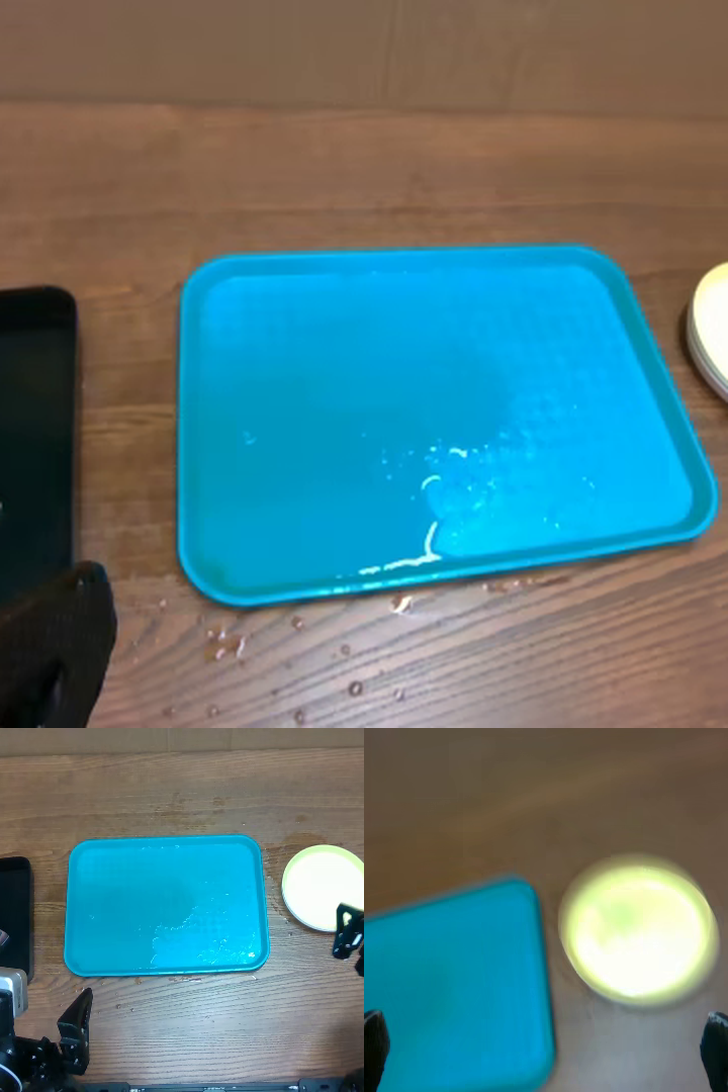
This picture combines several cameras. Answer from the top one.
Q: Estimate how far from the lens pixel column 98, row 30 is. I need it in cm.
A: Approximately 66.1 cm.
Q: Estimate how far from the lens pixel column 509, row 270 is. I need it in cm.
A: Approximately 62.8 cm.
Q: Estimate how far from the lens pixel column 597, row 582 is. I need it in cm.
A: Approximately 46.9 cm.
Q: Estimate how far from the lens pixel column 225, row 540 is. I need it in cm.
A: Approximately 46.8 cm.
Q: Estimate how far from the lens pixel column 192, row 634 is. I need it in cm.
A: Approximately 43.7 cm.
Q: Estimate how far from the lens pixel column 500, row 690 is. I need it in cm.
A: Approximately 42.6 cm.
